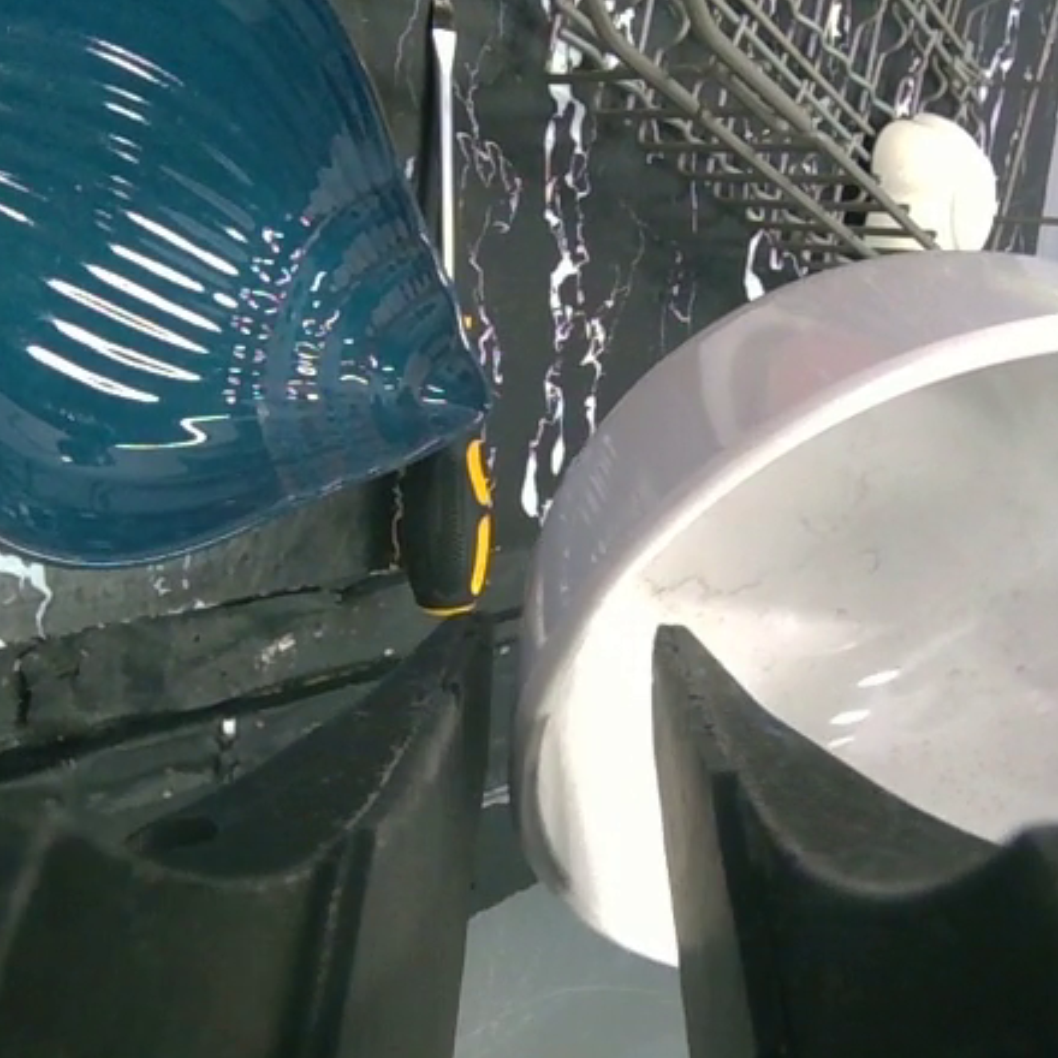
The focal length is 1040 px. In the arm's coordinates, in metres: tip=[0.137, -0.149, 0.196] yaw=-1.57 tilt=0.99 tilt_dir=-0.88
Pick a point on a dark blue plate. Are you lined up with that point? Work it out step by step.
Dark blue plate: pixel (30, 126)
Going straight down, the gripper lands at: (59, 451)
Gap right in the image ≈ 0.008 m (measured in the arm's xy plane; from this camera angle, the point appears left of the landing spot)
Gap up in the image ≈ 0.075 m
Image right, in the arm's axes = (cos(yaw), sin(yaw)) = (cos(-1.57), sin(-1.57)) = (0.001, -1.000)
Image up, in the arm's axes = (-sin(yaw), cos(yaw)) = (1.000, 0.001)
Move = gap right × image right + gap up × image up = 0.008 × (0.001, -1.000) + 0.075 × (1.000, 0.001) = (0.075, -0.008) m
Goal = tip + move = (0.137, -0.149) + (0.075, -0.008) = (0.212, -0.157) m
Length of the move = √(0.075² + (-0.008)²) = 0.075 m
Lined up (within 0.02 m)? 0.075 ≥ 0.02, so no
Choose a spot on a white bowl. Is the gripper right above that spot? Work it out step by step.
White bowl: pixel (1001, 498)
Going straight down, the gripper lands at: (59, 451)
Gap right in the image ≈ 0.057 m
Gap up in the image ≈ 0.016 m (measured in the arm's xy plane; from this camera angle, the point appears below the landing spot)
Image right, in the arm's axes = (cos(yaw), sin(yaw)) = (cos(-1.57), sin(-1.57)) = (0.001, -1.000)
Image up, in the arm's axes = (-sin(yaw), cos(yaw)) = (1.000, 0.001)
Move = gap right × image right + gap up × image up = 0.057 × (0.001, -1.000) + 0.016 × (1.000, 0.001) = (0.016, -0.057) m
Goal = tip + move = (0.137, -0.149) + (0.016, -0.057) = (0.153, -0.206) m
Length of the move = √(0.016² + (-0.057)²) = 0.059 m
Lined up (within 0.02 m)? 0.059 ≥ 0.02, so no
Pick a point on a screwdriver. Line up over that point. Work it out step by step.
Screwdriver: pixel (441, 494)
Going straight down, the gripper lands at: (59, 451)
Gap right in the image ≈ 0.119 m
Gap up in the image ≈ -0.037 m
Image right, in the arm's axes = (cos(yaw), sin(yaw)) = (cos(-1.57), sin(-1.57)) = (0.001, -1.000)
Image up, in the arm's axes = (-sin(yaw), cos(yaw)) = (1.000, 0.001)
Move = gap right × image right + gap up × image up = 0.119 × (0.001, -1.000) + (-0.037) × (1.000, 0.001) = (-0.037, -0.119) m
Goal = tip + move = (0.137, -0.149) + (-0.037, -0.119) = (0.100, -0.268) m
Length of the move = √((-0.037)² + (-0.119)²) = 0.125 m
Lined up before moving (within 0.02 m)? 0.125 ≥ 0.02, so no
